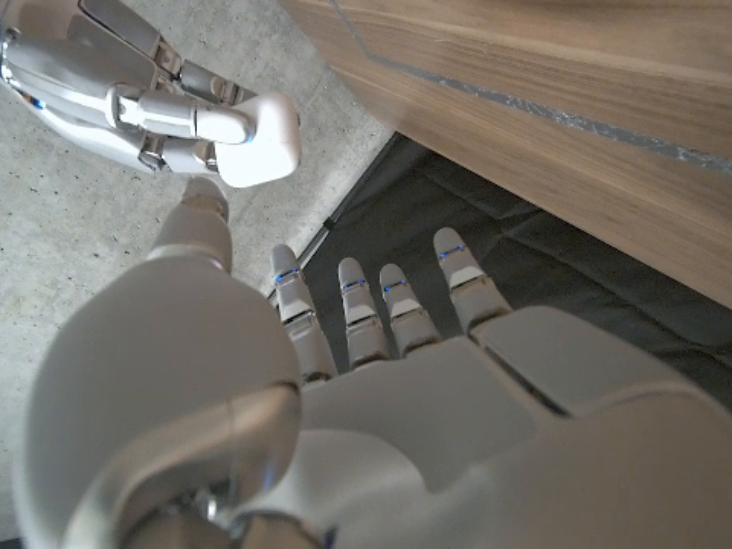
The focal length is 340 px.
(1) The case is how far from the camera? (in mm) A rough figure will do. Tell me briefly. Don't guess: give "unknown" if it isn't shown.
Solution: Maybe 198mm.
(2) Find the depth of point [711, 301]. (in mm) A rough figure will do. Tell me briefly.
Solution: Looks like 456mm.
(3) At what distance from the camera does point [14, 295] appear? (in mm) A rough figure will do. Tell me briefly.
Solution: Somewhere near 579mm.
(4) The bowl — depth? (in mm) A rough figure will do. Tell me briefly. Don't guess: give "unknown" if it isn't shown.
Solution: unknown
